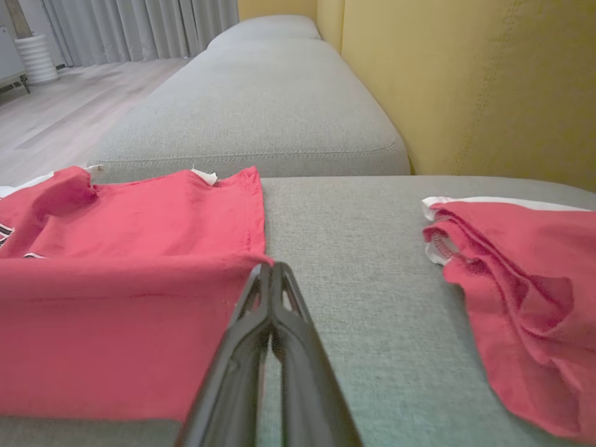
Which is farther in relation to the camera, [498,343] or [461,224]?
[461,224]

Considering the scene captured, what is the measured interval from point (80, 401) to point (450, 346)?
0.614 feet

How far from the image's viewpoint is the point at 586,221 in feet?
0.64

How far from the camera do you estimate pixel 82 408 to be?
0.13 metres

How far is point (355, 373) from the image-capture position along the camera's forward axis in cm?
14.9

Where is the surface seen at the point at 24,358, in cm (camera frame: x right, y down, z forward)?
(-13.6, 6.7, 13.2)

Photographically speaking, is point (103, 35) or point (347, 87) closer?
point (347, 87)

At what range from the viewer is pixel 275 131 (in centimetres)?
49.6

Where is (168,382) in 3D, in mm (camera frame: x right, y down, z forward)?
(-61, 75, 133)

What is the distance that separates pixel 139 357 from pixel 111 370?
0.01 metres

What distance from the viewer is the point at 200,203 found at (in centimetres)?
26.5

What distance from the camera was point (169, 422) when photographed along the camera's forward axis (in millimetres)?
126

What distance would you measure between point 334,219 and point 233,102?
0.42m

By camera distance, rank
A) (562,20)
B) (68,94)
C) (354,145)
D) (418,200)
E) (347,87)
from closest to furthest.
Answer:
(418,200) → (562,20) → (354,145) → (347,87) → (68,94)

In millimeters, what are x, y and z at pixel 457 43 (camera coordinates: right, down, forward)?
(206, -232, 428)

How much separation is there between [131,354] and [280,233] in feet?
0.44

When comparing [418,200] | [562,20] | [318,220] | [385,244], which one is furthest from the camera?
[562,20]

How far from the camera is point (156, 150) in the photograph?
47.7 centimetres

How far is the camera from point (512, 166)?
1.457 feet

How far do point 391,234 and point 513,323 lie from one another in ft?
0.34

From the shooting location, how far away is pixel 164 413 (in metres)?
0.13

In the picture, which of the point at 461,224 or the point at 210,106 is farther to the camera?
the point at 210,106

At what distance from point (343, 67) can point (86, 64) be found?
11.453 ft
